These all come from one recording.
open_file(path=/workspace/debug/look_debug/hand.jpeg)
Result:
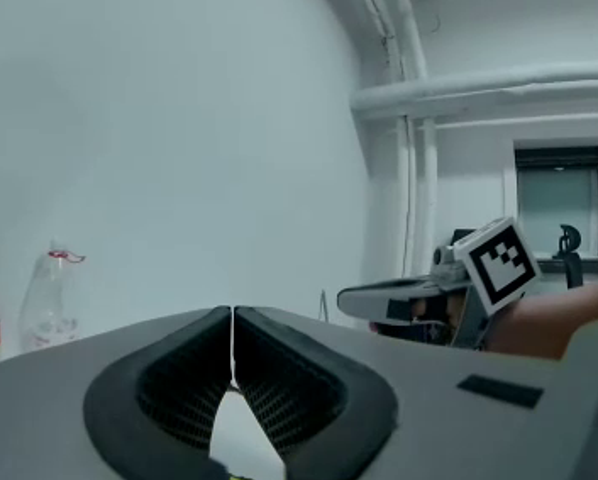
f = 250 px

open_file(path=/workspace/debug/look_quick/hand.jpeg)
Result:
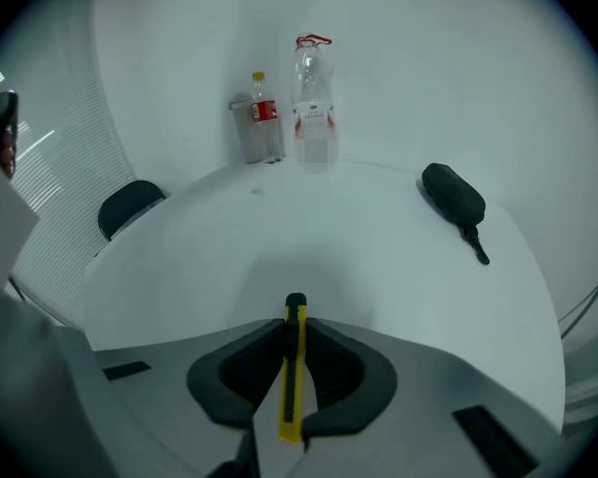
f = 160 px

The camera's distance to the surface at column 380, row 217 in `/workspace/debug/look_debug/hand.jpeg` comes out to 2.3 meters.
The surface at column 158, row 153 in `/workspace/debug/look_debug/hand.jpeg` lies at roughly 0.5 meters from the camera.
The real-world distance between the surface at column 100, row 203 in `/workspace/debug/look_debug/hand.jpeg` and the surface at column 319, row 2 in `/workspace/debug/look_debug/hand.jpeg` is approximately 1.9 meters.
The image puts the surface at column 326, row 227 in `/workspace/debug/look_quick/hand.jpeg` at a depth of 0.2 meters.
